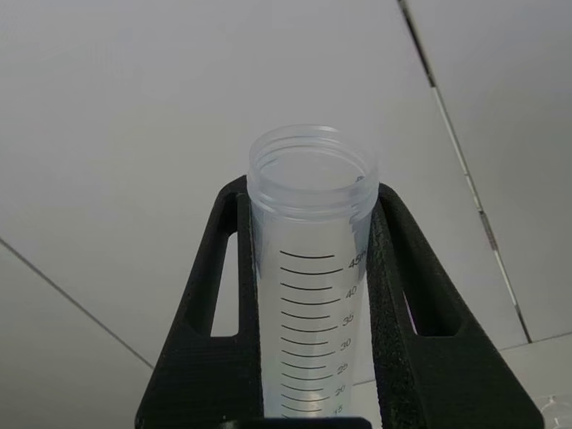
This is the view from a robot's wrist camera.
The empty test tube seen at (x=313, y=239) lies at a distance from point (x=557, y=303) of about 0.44 m.
Relative to the camera, the empty test tube seen at (x=313, y=239) sits at a depth of 0.11 m.
The distance from the camera to point (x=557, y=303) is 0.46 m.
The depth of point (x=530, y=256) minus the depth of point (x=565, y=48) comes out to 0.12 m.
From the lens, point (x=18, y=68) is about 0.31 m away.
From the camera's viewpoint, the closer of point (x=493, y=10) and point (x=483, y=282) is point (x=493, y=10).
The camera is separated from point (x=489, y=324) by 0.48 m.
